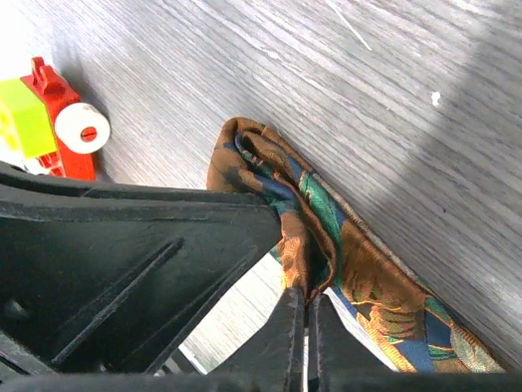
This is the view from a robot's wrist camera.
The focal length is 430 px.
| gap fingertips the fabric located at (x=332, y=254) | 17 millimeters |
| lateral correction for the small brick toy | Left |
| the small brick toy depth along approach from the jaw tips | 126 millimeters |
